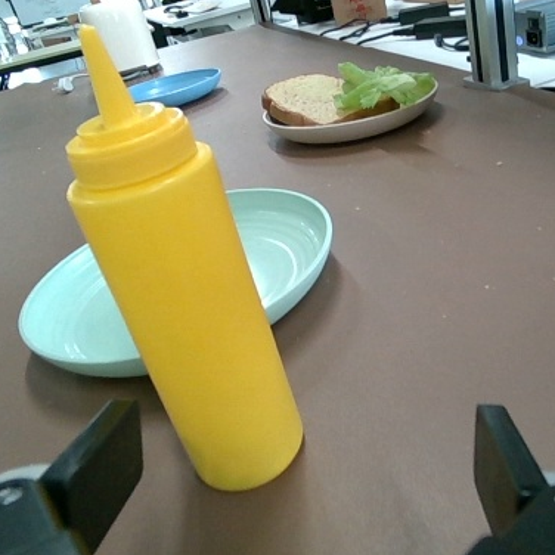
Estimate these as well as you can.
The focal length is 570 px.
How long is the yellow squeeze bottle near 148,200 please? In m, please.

~0.171 m

